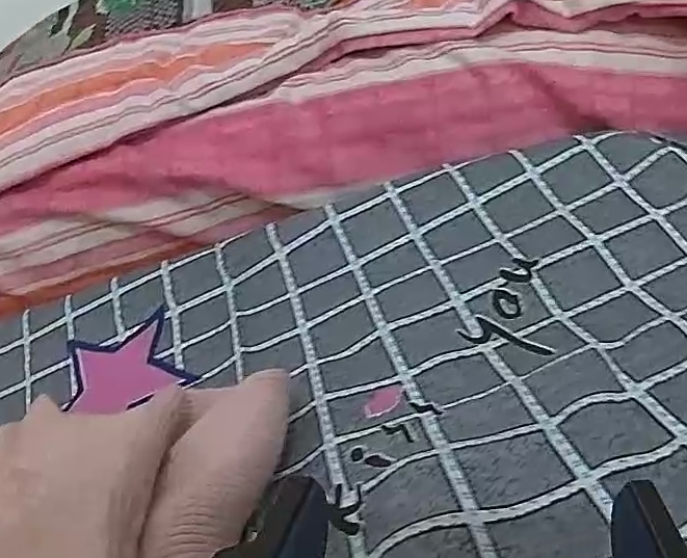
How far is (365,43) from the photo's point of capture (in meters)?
0.466

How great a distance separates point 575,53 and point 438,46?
101mm

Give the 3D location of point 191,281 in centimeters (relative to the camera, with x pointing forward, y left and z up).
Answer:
(44.9, 10.9, 0.0)

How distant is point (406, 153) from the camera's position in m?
0.457

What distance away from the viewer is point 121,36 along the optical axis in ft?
1.847

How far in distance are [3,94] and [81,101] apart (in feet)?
0.425

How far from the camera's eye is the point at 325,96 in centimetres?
46.2

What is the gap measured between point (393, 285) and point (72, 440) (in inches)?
8.15

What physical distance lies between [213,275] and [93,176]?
141mm

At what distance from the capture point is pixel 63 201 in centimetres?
49.0

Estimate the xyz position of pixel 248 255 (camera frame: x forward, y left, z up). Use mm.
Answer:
(447, 67, 17)

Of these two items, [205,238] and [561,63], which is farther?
[205,238]

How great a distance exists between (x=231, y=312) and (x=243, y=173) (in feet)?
0.362

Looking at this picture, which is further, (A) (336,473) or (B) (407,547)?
(A) (336,473)

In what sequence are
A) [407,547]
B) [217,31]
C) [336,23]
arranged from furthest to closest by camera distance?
[217,31] > [336,23] > [407,547]

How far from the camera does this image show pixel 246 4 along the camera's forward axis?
573 millimetres

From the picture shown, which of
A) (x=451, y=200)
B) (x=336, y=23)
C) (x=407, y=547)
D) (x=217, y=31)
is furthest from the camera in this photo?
(x=217, y=31)

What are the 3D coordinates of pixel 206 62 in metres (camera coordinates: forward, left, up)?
(0.498, 0.117, 0.176)

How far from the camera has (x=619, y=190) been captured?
1.198 feet

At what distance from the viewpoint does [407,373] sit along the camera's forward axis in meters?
0.309

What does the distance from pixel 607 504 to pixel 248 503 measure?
140mm

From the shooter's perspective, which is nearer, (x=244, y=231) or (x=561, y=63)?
(x=561, y=63)

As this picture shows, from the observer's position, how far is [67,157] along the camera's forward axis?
18.94 inches
